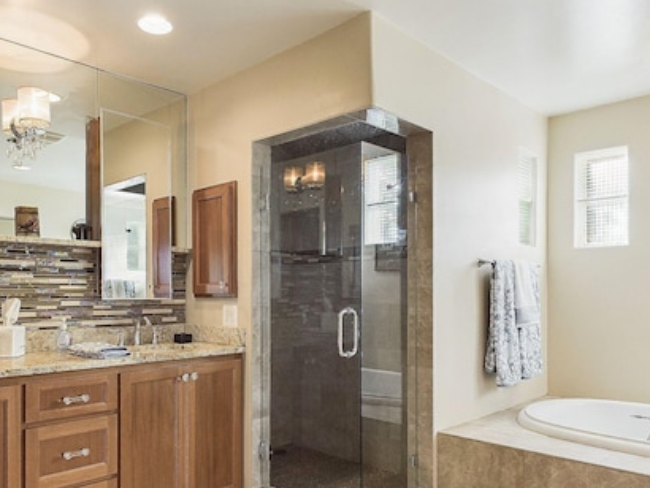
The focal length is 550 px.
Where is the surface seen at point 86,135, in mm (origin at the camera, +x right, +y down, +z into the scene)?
(-1347, -609, 3054)

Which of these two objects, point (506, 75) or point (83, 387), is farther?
point (506, 75)

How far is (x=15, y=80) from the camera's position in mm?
2779

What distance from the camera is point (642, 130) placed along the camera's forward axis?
150 inches

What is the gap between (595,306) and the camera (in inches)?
156

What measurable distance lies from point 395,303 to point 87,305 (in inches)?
68.6

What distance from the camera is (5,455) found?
208cm

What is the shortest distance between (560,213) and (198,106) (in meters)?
2.66

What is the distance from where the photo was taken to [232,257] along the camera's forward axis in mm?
3163

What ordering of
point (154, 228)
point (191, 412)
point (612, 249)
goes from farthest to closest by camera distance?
point (612, 249), point (154, 228), point (191, 412)

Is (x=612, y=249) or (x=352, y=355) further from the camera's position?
(x=612, y=249)

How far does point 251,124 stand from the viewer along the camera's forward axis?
313 cm

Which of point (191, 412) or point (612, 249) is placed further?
point (612, 249)

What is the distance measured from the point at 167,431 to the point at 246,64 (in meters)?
2.02

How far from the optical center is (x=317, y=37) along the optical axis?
282cm

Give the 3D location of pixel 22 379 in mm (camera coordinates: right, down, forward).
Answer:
(-1237, 555, 2152)

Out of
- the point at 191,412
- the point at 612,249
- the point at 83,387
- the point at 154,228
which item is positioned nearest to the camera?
the point at 83,387

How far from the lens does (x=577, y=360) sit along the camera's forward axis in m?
4.00

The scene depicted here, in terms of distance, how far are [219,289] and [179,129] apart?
1.09 m

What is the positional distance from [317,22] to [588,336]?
9.30 ft

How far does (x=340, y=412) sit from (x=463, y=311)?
90 centimetres

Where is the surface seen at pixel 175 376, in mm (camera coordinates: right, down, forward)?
(-764, 674, 2726)

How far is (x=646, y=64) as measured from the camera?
3.26 metres
